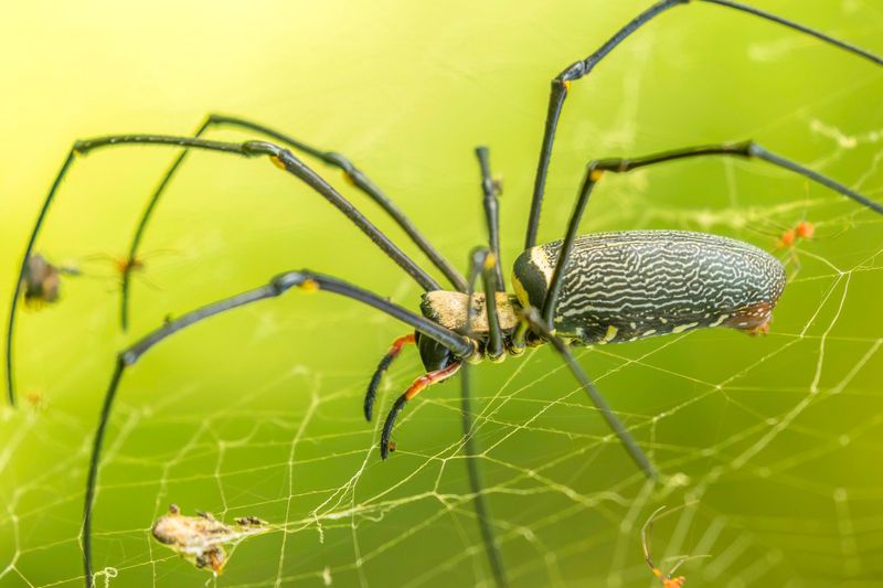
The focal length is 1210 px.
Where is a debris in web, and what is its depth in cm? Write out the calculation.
Location: (203, 536)
Opposite edges: (151, 532), (264, 532)
Size in the image = 264 - 151 = 113 px
Physical size: about 1.2 cm
Depth = focal length * physical size / size in the image = 1210 * 1.2 / 113 = 12.8 cm
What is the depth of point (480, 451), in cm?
14.8
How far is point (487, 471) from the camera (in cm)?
15.3
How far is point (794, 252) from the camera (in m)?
0.158
